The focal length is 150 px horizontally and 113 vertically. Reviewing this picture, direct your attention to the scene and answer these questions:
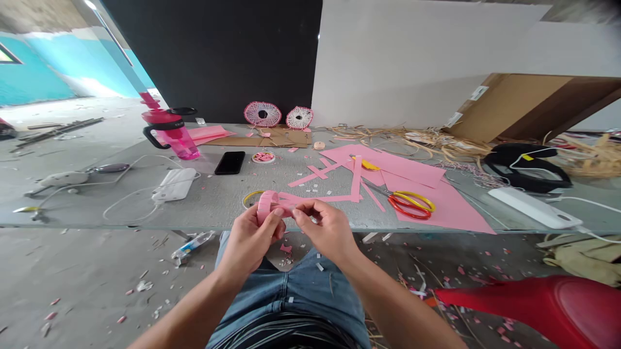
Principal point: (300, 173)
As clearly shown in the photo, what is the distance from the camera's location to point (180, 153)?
572 mm

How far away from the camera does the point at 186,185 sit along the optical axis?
0.434m

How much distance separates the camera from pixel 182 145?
567 millimetres

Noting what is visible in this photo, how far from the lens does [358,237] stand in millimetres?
1175

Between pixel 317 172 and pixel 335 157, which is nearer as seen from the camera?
pixel 317 172

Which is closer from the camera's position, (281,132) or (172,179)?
(172,179)

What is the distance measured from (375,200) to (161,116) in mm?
702

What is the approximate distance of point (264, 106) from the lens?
33.13 inches

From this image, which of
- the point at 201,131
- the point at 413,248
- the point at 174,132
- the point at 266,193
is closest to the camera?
the point at 266,193

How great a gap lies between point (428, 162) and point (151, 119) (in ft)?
3.271

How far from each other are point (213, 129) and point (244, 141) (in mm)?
268

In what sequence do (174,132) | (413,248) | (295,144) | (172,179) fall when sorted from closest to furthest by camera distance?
(172,179), (174,132), (295,144), (413,248)

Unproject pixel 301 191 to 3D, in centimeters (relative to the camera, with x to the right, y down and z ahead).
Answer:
(0.4, 7.0, 45.0)

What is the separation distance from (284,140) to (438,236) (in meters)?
1.574

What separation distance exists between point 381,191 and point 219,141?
72.9 cm

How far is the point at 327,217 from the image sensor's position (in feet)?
0.720

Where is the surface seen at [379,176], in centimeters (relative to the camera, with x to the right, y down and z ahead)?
(27.3, 1.2, 53.1)

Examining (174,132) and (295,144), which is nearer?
(174,132)

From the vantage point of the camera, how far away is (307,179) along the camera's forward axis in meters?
0.501

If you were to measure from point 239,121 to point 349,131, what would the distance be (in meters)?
0.934

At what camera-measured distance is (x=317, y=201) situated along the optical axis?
0.238m

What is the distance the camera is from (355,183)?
1.610ft

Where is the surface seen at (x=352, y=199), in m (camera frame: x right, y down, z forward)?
(0.146, 0.095, 0.431)
